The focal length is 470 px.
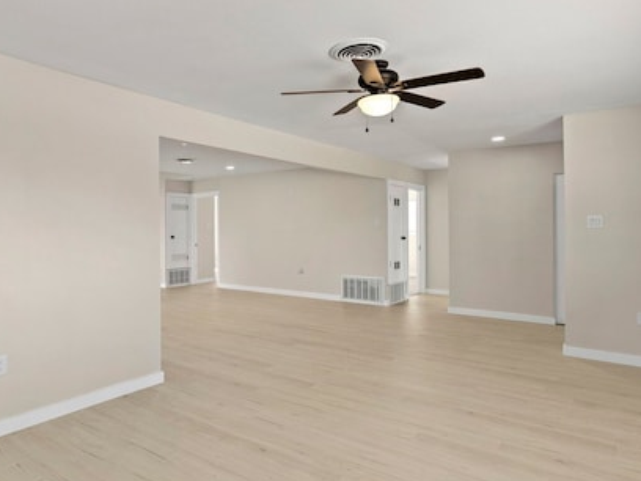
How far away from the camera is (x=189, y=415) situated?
128 inches

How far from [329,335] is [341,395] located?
198 centimetres

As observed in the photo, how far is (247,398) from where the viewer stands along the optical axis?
11.9ft

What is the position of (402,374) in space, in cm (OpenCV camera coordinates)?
(71, 119, 438)

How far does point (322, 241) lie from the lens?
27.8 ft

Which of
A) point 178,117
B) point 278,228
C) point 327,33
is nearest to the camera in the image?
point 327,33

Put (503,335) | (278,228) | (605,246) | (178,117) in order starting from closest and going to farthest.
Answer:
(178,117), (605,246), (503,335), (278,228)

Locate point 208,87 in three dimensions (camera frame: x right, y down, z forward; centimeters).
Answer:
(-88, -119, 349)

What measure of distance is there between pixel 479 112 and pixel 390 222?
11.0ft

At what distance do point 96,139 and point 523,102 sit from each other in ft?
12.1

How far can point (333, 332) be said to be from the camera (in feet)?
19.5

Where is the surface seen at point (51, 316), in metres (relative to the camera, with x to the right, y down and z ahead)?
(-1.87, 0.53, 3.05)

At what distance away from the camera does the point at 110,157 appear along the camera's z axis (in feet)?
11.1

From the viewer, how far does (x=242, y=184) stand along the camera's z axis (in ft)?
30.4

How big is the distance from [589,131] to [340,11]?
3642 millimetres

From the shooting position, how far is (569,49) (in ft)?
10.2

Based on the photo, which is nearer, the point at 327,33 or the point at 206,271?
the point at 327,33

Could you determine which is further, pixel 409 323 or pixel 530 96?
pixel 409 323

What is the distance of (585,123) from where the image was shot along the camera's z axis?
498cm

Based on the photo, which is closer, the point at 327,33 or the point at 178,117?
the point at 327,33

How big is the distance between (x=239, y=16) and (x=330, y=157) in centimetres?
392

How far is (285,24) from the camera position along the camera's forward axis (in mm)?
2447

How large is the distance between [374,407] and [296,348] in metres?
1.71
